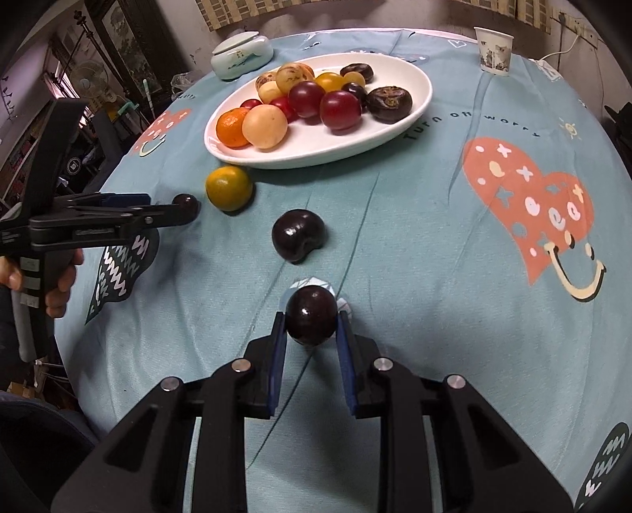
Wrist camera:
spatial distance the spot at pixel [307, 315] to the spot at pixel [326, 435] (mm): 75
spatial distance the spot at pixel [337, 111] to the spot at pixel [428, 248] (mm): 136
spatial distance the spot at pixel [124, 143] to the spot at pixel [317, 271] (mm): 3248
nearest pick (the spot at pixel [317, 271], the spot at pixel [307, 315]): spot at pixel [307, 315]
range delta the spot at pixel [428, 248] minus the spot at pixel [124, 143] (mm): -1869
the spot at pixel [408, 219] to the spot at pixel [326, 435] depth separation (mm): 45
